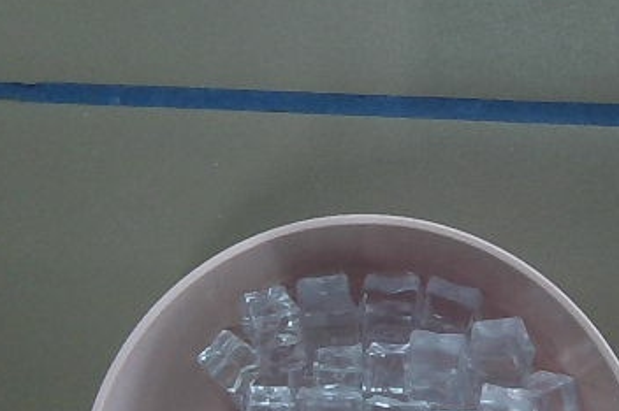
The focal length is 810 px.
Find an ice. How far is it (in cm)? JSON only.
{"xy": [451, 306], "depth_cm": 33.2}
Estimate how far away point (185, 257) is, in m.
0.388
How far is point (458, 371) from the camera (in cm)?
32.6
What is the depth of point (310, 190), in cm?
38.3
